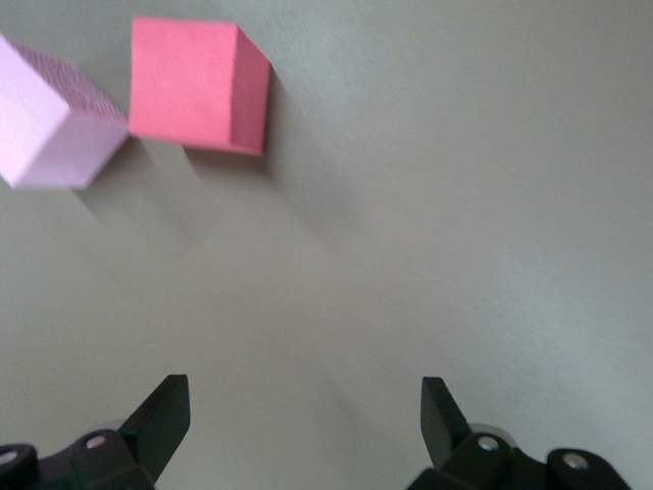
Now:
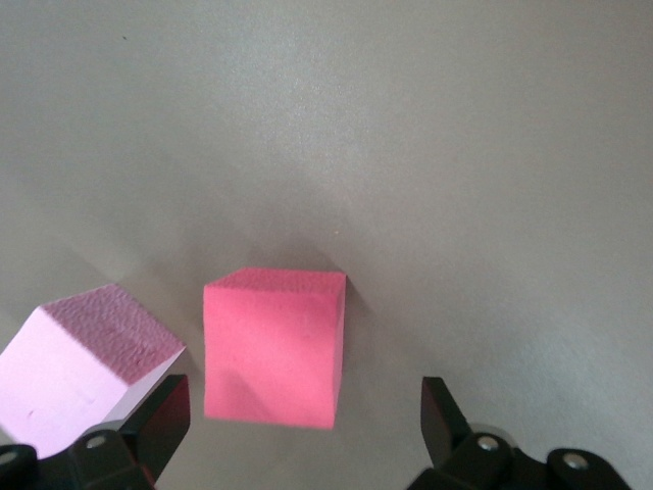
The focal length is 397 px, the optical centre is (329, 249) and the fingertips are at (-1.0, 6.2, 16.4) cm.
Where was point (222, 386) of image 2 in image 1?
[145, 105]
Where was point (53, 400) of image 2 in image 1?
[10, 118]
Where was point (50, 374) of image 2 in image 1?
[8, 94]
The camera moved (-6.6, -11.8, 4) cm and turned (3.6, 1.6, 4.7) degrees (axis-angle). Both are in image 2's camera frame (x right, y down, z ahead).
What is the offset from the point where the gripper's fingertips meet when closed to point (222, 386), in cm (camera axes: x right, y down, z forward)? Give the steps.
In image 1: (145, 105)
Lens distortion: small
Without the rotation = (145, 105) rotated by (-3.6, -1.6, -4.7) degrees = (125, 147)
Disparity in y = 147 - 386 = -239 px
Pixels from centre = 147 - 249 = -102 px
Depth = (focal length * move down - pixels from centre * move ahead) / disparity = (397 * (-11.8) - (-102) * 4) / (-239) = (-4684.6 - (-408)) / (-239) = -4276.6 / (-239) = 17.9 cm
Right of the camera = (x - centre x) * depth / focal length = (222 - 329) * 17.9 / 397 = -4.8 cm
Down from the camera = (y - centre y) * depth / focal length = (386 - 249) * 17.9 / 397 = 6.2 cm
Offset = (right, down, depth) - fingertips = (-4.8, 6.2, 17.9) - (-1.0, 6.2, 16.4) = (-3.8, 0.0, 1.5) cm
Between the fingers? maybe
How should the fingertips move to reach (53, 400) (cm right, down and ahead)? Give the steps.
In image 1: (10, 118)
Lens distortion: small
Without the rotation = (10, 118) rotated by (-3.6, -1.6, -4.7) degrees = (-12, 169)
Disparity in y = 169 - 400 = -231 px
Pixels from centre = 169 - 249 = -80 px
Depth = (focal length * move down - pixels from centre * move ahead) / disparity = (397 * (-11.8) - (-80) * 4) / (-231) = (-4684.6 - (-320)) / (-231) = -4364.6 / (-231) = 18.9 cm
Right of the camera ≈ -13.3 cm
Down from the camera ≈ 7.3 cm
Offset = (right, down, depth) - fingertips = (-13.3, 7.3, 18.9) - (-1.0, 6.2, 16.4) = (-12.3, 1.1, 2.5) cm
Between the fingers? no
